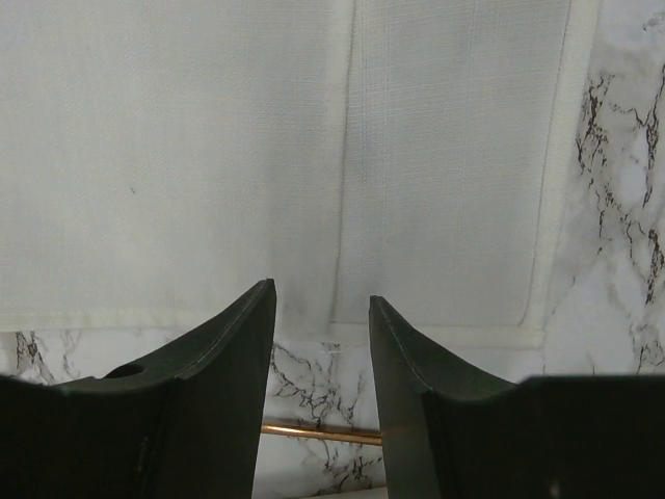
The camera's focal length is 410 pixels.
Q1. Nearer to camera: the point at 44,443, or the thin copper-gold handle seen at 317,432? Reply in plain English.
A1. Checking the point at 44,443 against the thin copper-gold handle seen at 317,432, the one with less depth is the point at 44,443.

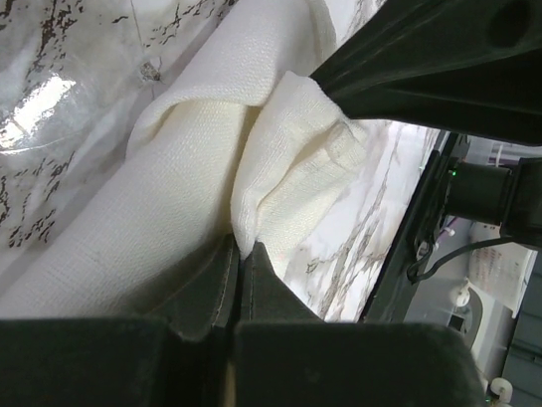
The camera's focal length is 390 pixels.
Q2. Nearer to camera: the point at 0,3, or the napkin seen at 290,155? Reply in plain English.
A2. Checking the point at 0,3 against the napkin seen at 290,155, the one with less depth is the point at 0,3.

